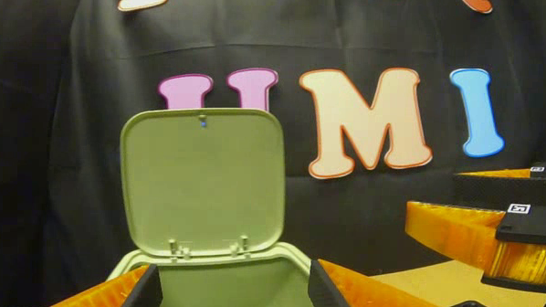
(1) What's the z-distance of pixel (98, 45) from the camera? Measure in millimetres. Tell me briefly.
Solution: The depth of pixel (98, 45) is 693 millimetres.
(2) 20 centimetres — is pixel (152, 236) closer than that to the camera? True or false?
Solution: False
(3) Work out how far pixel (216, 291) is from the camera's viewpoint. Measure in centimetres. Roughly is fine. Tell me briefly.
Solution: From the lens, pixel (216, 291) is about 36 centimetres away.
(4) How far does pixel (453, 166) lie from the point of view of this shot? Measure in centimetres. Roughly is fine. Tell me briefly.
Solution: Pixel (453, 166) lies at roughly 73 centimetres from the camera.
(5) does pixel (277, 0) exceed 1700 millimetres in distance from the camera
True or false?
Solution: False
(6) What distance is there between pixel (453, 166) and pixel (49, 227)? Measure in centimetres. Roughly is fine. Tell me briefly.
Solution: Between pixel (453, 166) and pixel (49, 227), the distance is 119 centimetres.
